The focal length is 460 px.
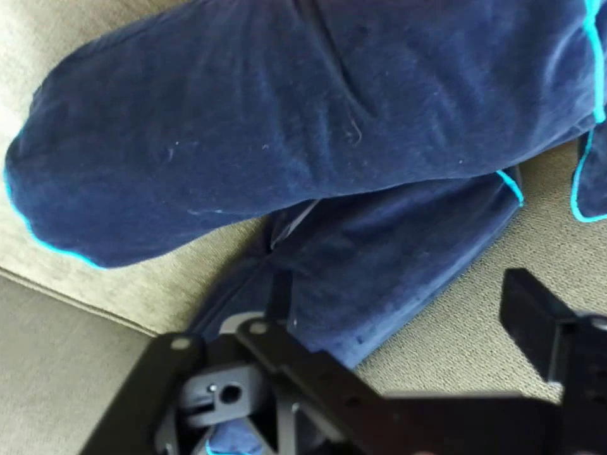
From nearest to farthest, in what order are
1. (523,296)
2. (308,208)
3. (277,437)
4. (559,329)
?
(277,437) < (559,329) < (523,296) < (308,208)

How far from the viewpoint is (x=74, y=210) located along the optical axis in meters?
0.318

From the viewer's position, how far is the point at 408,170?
0.873 ft

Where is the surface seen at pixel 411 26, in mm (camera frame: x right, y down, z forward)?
(53, -97, 225)

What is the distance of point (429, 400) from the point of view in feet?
0.312

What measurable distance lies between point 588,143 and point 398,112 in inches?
5.30

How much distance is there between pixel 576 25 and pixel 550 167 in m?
0.288

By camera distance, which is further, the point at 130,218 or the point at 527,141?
the point at 130,218

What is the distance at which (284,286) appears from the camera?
0.502 ft

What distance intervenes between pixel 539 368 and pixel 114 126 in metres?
0.265

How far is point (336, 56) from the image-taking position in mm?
243

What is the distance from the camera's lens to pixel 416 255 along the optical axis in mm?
421

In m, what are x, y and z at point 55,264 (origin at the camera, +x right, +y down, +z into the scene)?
(-0.267, 0.040, 0.508)

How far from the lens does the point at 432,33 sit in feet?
0.731

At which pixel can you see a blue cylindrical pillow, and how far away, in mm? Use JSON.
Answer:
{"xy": [300, 114], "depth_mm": 257}

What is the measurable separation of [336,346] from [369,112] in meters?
0.264

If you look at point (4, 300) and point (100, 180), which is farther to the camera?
point (4, 300)

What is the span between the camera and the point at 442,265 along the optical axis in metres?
0.426
